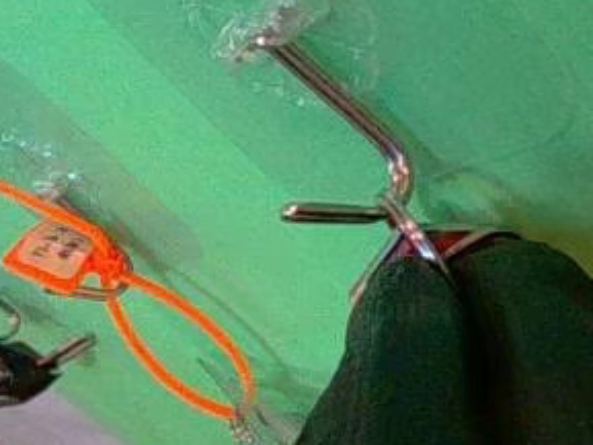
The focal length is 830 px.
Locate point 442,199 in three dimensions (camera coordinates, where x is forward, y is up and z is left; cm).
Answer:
(10.4, 0.3, -1.8)

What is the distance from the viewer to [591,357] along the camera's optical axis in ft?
0.25

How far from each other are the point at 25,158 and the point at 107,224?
0.066ft

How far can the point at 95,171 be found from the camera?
15.6cm

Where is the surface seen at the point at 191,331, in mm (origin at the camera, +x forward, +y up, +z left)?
(195, -25, 24)

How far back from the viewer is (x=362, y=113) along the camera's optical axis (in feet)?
0.32

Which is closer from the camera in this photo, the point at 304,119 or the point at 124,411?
the point at 304,119

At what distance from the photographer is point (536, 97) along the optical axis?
3.29 inches

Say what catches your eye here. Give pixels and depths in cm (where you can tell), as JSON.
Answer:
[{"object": "metal hook", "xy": [335, 103], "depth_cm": 9.7}, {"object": "silver key ring", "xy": [413, 228]}]

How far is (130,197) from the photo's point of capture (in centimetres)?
15.7

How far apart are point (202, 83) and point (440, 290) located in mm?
44

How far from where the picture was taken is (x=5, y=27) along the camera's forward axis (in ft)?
0.43

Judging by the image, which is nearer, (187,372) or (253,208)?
(253,208)

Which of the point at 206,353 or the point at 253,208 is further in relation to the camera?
the point at 206,353

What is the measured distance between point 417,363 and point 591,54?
34 millimetres

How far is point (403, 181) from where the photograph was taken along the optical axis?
0.10 m

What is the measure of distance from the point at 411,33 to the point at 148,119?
5.3 centimetres

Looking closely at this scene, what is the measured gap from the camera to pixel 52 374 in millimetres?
254
